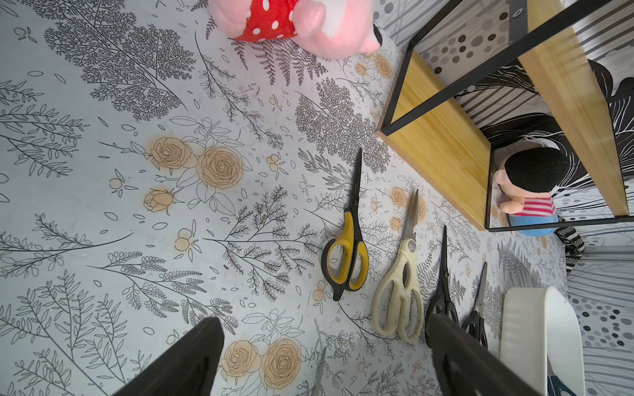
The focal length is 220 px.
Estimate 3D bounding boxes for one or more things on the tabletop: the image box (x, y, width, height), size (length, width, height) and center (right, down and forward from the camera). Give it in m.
yellow and black scissors: [321, 149, 48, 152]; [0.149, 0.068, 0.016]; [0.028, 0.027, 0.257] m

